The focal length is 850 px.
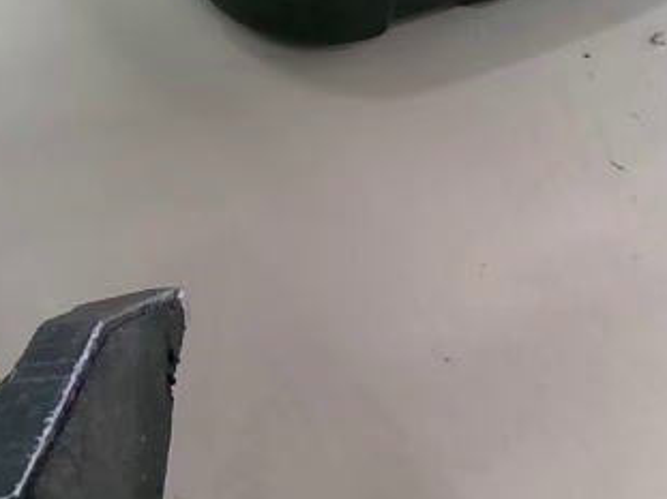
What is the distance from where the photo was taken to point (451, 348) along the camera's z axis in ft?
0.467

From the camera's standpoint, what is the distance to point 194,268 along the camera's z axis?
14.9 cm

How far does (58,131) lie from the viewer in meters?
0.167

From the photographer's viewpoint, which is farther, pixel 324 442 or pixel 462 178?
pixel 462 178

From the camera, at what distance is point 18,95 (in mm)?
173

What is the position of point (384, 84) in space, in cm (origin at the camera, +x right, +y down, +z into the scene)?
(1.1, -3.5, 18.2)

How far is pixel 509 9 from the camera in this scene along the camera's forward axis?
0.665ft

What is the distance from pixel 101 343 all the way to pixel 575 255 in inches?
4.13

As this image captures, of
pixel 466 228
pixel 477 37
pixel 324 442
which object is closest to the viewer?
pixel 324 442

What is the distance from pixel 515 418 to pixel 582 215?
1.94 inches

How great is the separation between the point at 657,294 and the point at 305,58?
0.088m

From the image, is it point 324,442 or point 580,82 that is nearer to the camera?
point 324,442

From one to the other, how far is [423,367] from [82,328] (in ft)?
0.239

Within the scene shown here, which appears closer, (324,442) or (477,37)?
(324,442)

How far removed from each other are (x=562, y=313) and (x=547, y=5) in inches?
3.59

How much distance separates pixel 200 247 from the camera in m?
0.152

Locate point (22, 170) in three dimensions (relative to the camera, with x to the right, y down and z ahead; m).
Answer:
(-0.057, -0.014, 0.161)

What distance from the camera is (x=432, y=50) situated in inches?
7.51

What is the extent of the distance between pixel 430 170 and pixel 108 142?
0.062m

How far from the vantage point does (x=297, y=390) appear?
0.135 metres

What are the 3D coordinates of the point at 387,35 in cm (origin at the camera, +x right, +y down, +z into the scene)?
(1.3, -4.8, 19.2)

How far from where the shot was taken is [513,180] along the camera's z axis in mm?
168

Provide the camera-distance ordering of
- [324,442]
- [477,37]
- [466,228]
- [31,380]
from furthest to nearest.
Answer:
1. [477,37]
2. [466,228]
3. [324,442]
4. [31,380]
